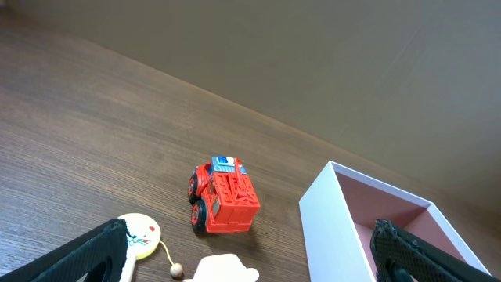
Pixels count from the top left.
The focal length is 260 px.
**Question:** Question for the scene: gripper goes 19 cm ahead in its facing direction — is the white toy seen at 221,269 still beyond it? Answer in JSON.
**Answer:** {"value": false}

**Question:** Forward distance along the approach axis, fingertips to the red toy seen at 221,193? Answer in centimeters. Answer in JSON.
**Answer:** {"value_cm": 14.0}

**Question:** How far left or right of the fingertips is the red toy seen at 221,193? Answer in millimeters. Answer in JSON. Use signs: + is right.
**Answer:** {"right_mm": -30}

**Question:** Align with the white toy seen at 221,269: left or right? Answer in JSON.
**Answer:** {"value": "left"}

